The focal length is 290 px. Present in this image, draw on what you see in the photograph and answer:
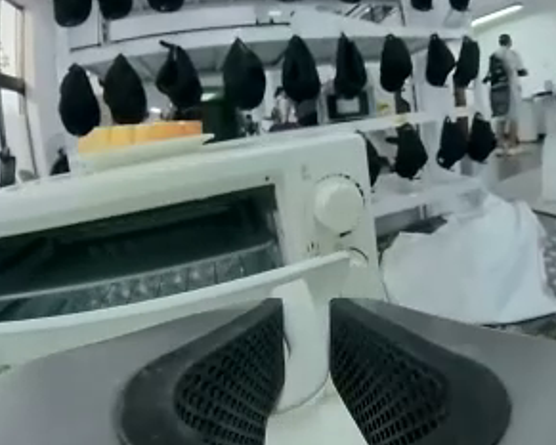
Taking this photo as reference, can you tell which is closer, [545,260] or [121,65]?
[545,260]

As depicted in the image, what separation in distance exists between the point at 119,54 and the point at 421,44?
1.46 m

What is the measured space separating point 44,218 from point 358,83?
115.7 centimetres

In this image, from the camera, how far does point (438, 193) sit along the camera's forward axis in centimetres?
136.5

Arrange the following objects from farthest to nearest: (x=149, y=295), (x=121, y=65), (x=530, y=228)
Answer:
(x=121, y=65) > (x=530, y=228) > (x=149, y=295)

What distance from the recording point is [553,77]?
308.3 cm

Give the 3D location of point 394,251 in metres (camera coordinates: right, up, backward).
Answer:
(0.298, -0.081, -0.723)

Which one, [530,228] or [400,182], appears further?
[400,182]

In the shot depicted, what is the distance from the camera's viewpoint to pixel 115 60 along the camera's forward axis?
858 mm

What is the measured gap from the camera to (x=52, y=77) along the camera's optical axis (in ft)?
16.18

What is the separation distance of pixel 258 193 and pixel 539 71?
18.880 ft

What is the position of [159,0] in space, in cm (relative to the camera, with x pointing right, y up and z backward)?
(-45.9, 79.0, -83.1)

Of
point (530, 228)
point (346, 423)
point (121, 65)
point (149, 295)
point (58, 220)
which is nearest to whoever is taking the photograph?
point (58, 220)

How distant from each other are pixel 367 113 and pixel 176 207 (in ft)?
4.82

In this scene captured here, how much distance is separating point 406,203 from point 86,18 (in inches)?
63.59

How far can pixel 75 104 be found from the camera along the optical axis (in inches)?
33.45

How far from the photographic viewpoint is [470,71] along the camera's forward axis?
3.811ft

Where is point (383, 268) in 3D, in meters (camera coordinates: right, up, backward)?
(0.244, -0.114, -0.664)

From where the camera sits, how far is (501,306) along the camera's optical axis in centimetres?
46.5

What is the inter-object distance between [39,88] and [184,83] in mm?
6245

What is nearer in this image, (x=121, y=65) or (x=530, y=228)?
(x=530, y=228)

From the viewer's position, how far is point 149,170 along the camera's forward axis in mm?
196

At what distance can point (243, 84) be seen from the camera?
94.8 centimetres
